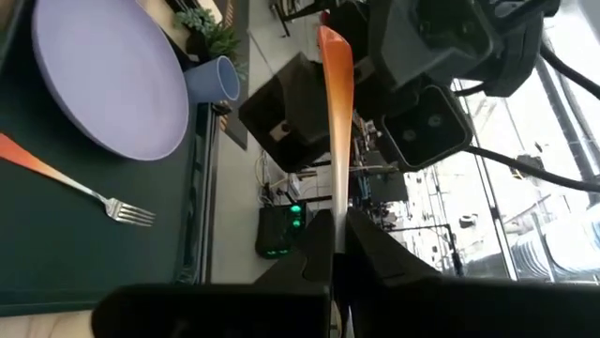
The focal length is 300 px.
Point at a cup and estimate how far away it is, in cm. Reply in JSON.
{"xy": [215, 77], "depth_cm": 59.7}
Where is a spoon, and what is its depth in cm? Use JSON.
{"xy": [335, 89], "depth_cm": 10.9}
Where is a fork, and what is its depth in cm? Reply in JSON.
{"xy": [84, 191], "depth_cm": 37.9}
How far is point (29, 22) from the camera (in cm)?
34.1
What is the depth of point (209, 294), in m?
0.034
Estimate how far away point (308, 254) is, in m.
0.070
